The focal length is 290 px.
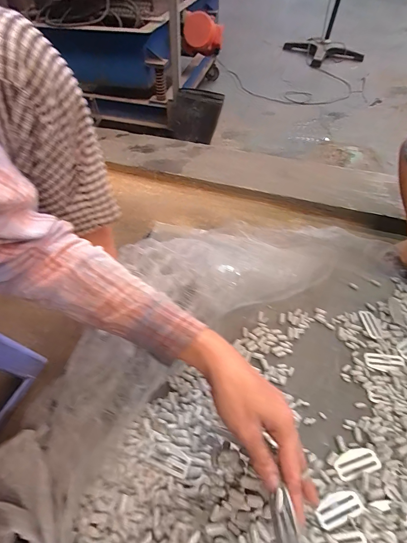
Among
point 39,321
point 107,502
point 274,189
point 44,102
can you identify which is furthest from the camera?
point 274,189

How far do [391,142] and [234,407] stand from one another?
165.8cm

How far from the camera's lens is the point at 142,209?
91.3 cm

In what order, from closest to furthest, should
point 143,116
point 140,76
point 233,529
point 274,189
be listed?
point 233,529, point 274,189, point 140,76, point 143,116

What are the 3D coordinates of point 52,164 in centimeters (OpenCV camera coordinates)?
(-15.5, -11.1, 28.1)

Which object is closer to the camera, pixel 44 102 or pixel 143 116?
pixel 44 102

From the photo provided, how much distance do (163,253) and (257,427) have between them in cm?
26.7

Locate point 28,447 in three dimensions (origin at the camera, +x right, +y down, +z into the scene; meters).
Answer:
(-0.228, 0.225, 0.389)

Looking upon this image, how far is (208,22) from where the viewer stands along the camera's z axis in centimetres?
117.4

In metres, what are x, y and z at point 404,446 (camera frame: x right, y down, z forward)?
(0.286, 0.246, 0.449)

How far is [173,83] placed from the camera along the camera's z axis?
1.076 meters

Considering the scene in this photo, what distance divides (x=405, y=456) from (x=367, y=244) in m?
0.379

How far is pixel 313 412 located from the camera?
0.487 m

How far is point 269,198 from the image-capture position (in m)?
0.934

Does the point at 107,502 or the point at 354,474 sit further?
the point at 354,474

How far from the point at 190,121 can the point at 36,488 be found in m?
1.150

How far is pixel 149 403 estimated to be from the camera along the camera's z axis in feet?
1.528

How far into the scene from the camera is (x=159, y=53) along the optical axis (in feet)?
3.376

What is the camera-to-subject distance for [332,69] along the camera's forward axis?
211.7 cm

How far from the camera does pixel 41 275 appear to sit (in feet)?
0.878

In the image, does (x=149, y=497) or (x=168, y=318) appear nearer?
(x=168, y=318)

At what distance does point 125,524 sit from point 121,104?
141.2 cm

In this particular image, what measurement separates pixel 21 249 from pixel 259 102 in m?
1.905
